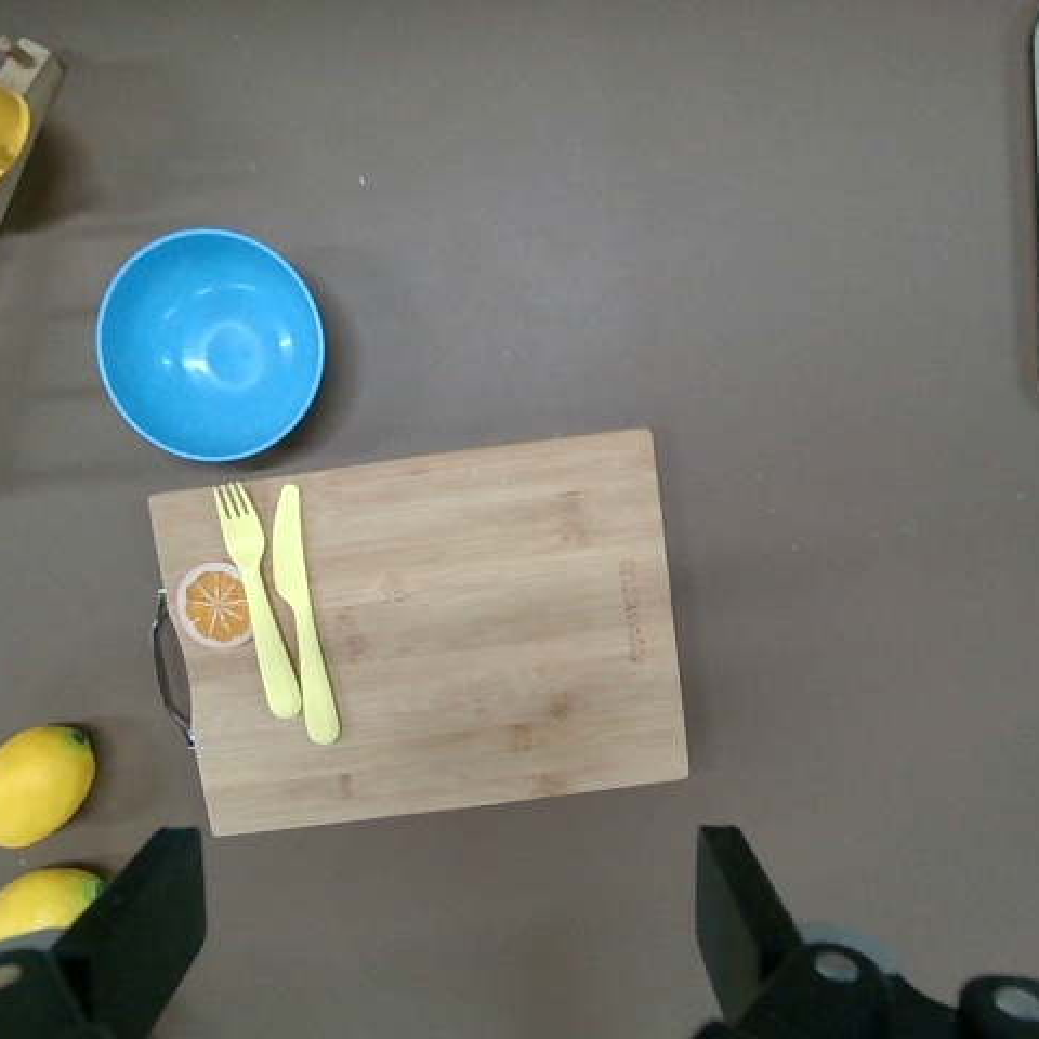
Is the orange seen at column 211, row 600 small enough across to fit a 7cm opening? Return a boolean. true
